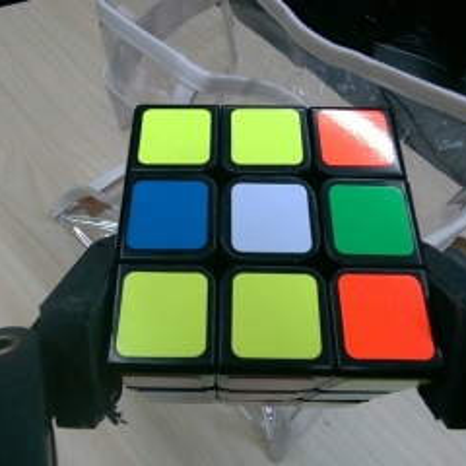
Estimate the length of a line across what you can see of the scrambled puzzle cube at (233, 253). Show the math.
Real size ≈ 5.2 cm
Edges: (116, 252), (419, 257)
Size in pixels = √((419 - 116)² + (257 - 252)²) = 303 px
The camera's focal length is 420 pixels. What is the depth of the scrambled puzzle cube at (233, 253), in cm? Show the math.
Distance from the camera = focal length × real size / size in pixels = 420 × 5.2 / 303 = 7.2 cm
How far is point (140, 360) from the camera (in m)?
0.07
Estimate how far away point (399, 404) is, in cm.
30.0
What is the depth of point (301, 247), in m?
0.07
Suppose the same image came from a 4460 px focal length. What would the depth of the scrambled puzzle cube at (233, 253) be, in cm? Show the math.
Distance from the camera = focal length × real size / size in pixels = 4460 × 5.2 / 303 = 76.5 cm
